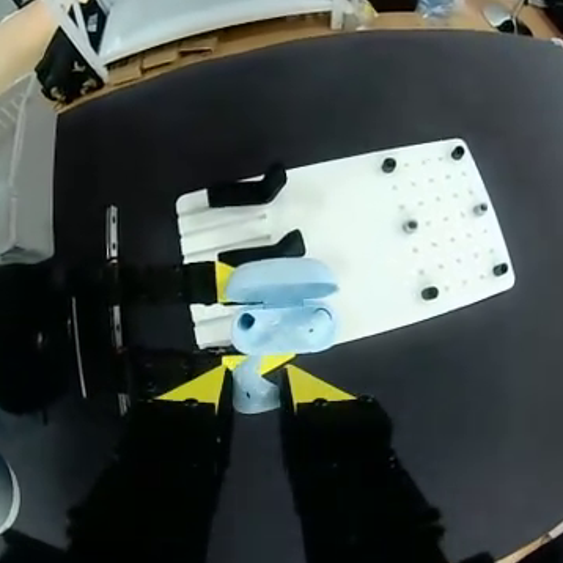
physical length of the lid near column 274, row 280: 0.04 meters.
the lid near column 274, row 280 camera depth: 0.14 meters.
